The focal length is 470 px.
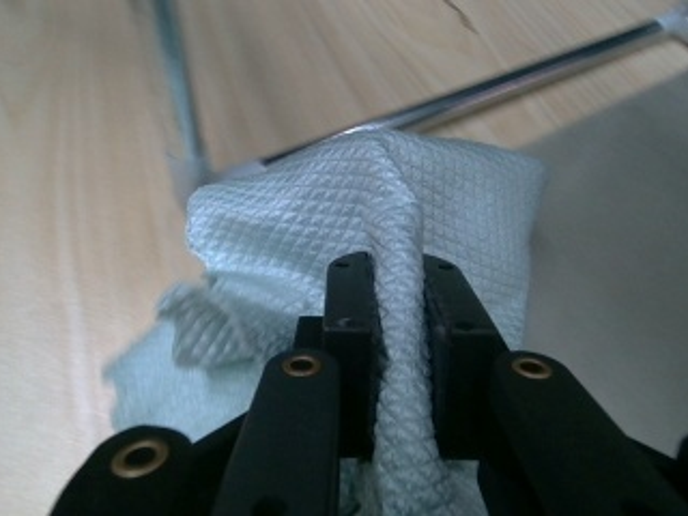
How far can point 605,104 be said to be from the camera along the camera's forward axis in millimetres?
199

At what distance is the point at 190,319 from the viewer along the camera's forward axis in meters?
0.101

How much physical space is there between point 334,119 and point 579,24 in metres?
0.147

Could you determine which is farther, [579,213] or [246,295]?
[579,213]

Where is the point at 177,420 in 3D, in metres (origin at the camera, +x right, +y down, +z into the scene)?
(-0.033, 0.033, 0.093)

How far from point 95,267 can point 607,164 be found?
18.3cm

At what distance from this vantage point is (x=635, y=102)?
0.663 ft

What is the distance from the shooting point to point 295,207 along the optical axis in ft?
0.321

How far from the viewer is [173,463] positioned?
0.176 feet

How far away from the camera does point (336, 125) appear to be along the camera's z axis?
0.177 meters

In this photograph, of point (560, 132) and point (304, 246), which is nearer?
point (304, 246)

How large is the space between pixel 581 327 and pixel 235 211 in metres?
0.106

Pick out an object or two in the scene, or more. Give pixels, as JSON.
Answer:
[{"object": "cloth", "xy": [373, 205]}]

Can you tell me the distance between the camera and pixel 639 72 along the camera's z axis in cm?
21.4

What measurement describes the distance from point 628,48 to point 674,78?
26 mm

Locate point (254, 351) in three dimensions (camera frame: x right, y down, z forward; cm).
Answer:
(-1.8, 1.9, 9.5)

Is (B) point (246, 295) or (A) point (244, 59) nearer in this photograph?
(B) point (246, 295)

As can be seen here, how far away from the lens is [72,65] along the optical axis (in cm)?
18.4
